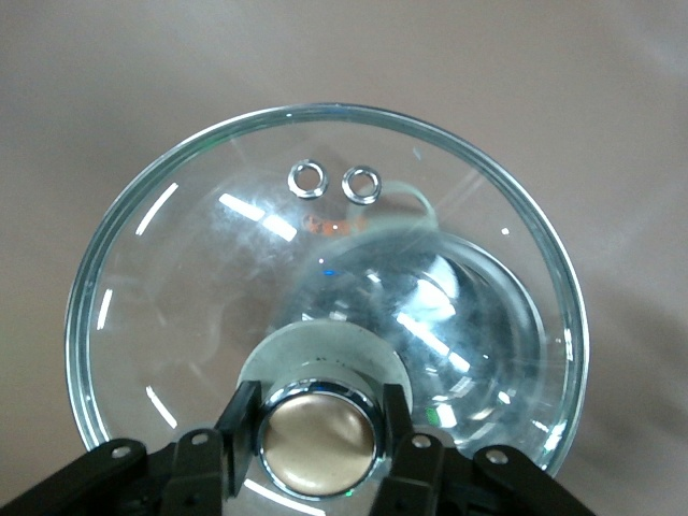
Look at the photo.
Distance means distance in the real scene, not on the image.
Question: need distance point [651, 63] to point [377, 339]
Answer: about 46.5 cm

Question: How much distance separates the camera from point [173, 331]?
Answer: about 22.3 cm

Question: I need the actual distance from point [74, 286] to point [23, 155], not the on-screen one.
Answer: about 39.1 cm

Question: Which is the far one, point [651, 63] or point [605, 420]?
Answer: point [605, 420]

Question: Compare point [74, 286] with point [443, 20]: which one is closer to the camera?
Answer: point [74, 286]

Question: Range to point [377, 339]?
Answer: about 16.6 cm

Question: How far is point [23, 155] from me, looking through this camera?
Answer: about 46.6 cm

